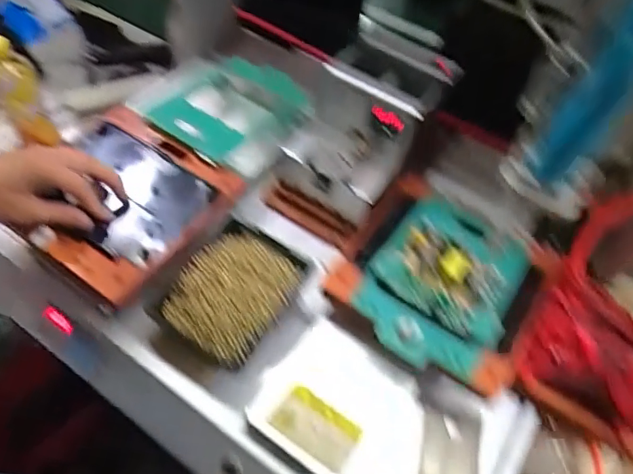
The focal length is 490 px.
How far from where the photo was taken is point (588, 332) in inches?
19.93

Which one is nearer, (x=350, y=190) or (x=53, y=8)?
(x=350, y=190)

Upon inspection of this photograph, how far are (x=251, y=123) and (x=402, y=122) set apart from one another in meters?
0.247

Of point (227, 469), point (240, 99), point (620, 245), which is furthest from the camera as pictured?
point (240, 99)

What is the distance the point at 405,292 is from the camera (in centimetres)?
48.7

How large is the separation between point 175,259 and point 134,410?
0.156m

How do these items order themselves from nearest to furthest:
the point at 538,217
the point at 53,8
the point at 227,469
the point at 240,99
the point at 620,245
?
the point at 227,469 < the point at 620,245 < the point at 538,217 < the point at 240,99 < the point at 53,8

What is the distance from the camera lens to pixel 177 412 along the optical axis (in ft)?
1.573

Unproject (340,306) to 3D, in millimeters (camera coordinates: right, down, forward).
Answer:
(24, 70, 499)

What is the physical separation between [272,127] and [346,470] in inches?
17.73

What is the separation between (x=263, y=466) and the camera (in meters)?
0.450

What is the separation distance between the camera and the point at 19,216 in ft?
1.495

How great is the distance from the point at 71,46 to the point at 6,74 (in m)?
0.241

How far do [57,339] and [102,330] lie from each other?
0.054 m

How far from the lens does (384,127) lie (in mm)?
571

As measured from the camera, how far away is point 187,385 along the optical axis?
480 millimetres

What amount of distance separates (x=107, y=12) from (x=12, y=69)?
468mm

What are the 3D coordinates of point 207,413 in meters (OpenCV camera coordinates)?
(-0.105, 0.169, 0.472)

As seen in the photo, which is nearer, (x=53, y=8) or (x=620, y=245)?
(x=620, y=245)

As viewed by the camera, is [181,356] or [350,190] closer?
[181,356]

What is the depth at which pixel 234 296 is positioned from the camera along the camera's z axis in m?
0.485

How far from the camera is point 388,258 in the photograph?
0.495 m

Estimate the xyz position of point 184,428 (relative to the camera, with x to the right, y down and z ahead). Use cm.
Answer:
(-12.8, 18.6, 47.7)
